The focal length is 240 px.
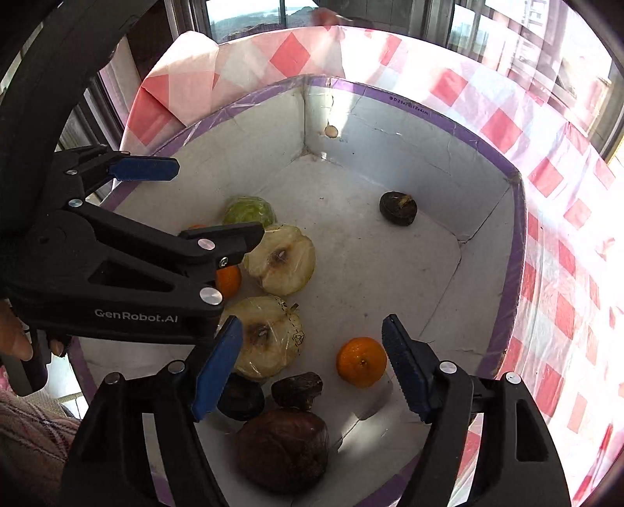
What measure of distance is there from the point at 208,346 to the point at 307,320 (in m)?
0.13

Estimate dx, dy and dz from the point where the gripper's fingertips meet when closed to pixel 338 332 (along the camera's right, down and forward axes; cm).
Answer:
(2.1, 2.7, 7.1)

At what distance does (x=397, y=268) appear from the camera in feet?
0.74

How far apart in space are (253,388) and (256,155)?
9.08 inches

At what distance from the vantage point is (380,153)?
9.52 inches

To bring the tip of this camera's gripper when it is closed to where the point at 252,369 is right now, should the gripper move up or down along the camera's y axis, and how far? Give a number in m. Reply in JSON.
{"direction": "down", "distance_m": 0.043}

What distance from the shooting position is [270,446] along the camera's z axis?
110 millimetres

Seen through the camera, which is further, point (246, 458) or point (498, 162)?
point (498, 162)

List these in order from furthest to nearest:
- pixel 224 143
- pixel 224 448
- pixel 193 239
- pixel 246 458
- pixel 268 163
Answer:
pixel 268 163 → pixel 224 143 → pixel 224 448 → pixel 246 458 → pixel 193 239

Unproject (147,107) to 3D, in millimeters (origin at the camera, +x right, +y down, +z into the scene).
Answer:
(-140, -128, 135)

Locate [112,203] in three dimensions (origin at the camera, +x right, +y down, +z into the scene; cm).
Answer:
(-16.4, -4.6, 14.2)

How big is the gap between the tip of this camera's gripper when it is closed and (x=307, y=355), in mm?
78

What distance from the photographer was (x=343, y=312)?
209mm

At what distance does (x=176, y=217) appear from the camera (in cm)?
20.9

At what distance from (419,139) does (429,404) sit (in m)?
0.23

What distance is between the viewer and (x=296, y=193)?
0.28 m

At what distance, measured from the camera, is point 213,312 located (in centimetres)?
6.5

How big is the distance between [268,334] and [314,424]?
0.07 m

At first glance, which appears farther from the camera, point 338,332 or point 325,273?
point 325,273

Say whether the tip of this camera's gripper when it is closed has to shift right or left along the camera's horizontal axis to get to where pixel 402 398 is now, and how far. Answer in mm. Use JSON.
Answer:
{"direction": "right", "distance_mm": 62}

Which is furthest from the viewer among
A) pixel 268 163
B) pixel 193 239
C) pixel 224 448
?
pixel 268 163

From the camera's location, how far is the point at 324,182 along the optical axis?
28.1 centimetres

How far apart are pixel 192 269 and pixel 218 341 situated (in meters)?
0.03

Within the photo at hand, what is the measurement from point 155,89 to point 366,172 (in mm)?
246

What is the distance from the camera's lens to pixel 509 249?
11.7 cm

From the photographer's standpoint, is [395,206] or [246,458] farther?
[395,206]

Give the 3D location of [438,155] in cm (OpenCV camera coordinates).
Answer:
(12.1, -10.1, 19.5)
